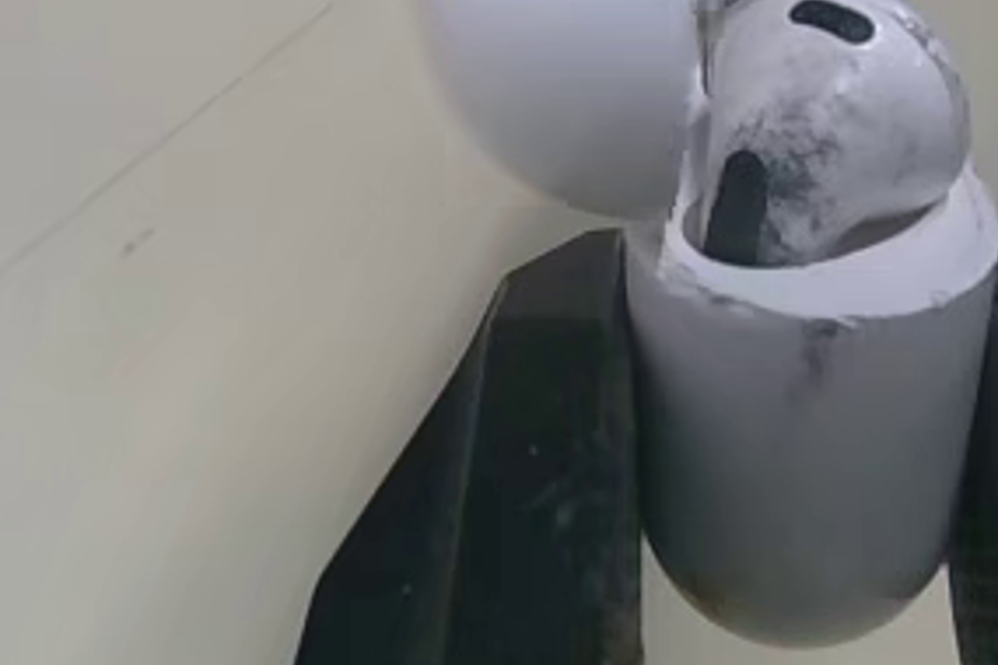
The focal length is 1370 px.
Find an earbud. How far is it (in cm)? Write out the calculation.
Position in the image: (835, 96)
Edge pixels: (709, 122), (968, 122)
Span in the image = 968 - 709 = 259 px
True span ~ 1.4 cm
Depth = focal length * true span / span in the image = 1370 * 1.4 / 259 = 7.4 cm
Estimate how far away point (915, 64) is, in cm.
7.0
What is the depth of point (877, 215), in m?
0.071
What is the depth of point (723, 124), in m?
0.071
